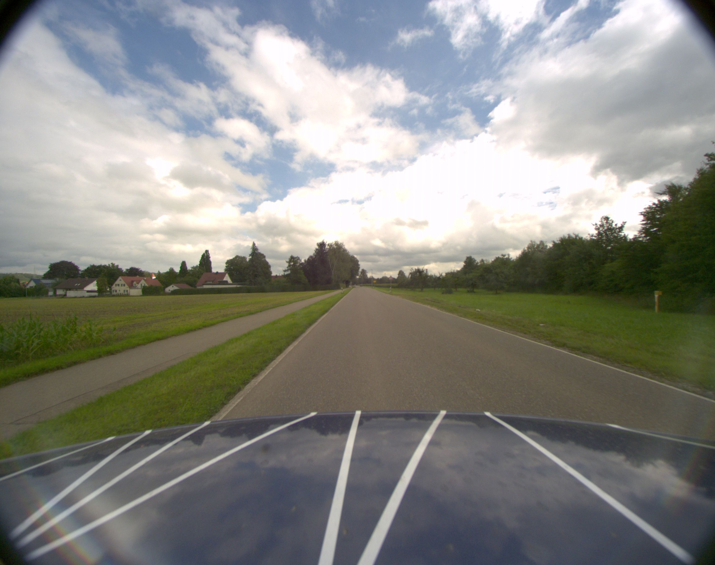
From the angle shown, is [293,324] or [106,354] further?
[293,324]

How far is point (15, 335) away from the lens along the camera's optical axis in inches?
315

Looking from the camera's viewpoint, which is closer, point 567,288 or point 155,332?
point 155,332

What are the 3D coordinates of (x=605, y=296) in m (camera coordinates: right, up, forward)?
(29.50, -1.37, 29.99)

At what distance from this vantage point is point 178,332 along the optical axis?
11029 millimetres

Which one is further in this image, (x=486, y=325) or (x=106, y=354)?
(x=486, y=325)

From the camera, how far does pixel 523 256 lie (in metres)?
57.7

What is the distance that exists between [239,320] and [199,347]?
6.57m

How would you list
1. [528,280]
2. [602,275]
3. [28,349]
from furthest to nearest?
1. [528,280]
2. [602,275]
3. [28,349]

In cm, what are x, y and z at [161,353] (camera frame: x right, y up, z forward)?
(-628, -216, 799)

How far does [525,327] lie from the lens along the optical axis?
9.53 meters

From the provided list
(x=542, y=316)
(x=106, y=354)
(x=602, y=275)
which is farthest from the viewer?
(x=602, y=275)

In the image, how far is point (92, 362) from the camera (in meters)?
7.00

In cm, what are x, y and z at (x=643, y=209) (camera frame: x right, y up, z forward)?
(2671, 711, 2351)

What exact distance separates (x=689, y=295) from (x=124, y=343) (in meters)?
30.8

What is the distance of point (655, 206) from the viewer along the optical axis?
2225 cm

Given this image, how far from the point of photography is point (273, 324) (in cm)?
1205

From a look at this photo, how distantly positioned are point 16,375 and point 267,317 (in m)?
10.4

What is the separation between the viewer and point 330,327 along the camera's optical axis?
9.50 meters

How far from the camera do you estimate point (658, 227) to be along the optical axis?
70.8 ft

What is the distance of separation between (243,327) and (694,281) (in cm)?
2935

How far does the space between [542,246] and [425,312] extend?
5744 cm

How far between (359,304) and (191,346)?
12026 millimetres
